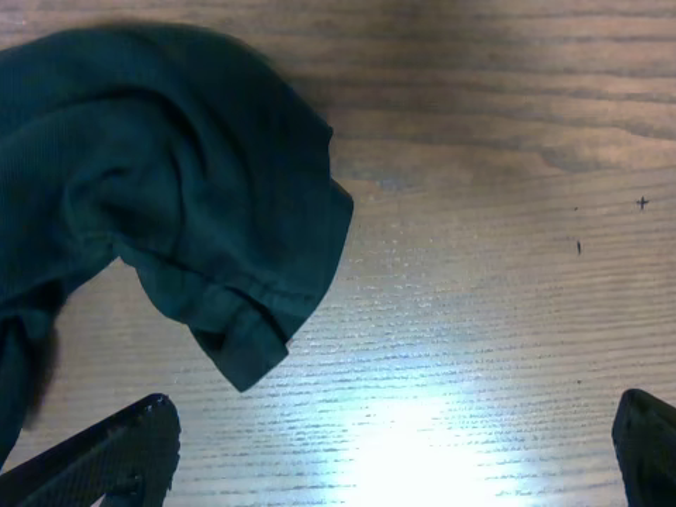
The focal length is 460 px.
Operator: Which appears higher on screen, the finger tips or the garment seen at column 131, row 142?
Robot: the garment seen at column 131, row 142
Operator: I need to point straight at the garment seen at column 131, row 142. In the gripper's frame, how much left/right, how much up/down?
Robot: 99 mm to the left, 33 mm up
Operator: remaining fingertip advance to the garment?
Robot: 108 mm
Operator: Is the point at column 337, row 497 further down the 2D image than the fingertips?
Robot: yes
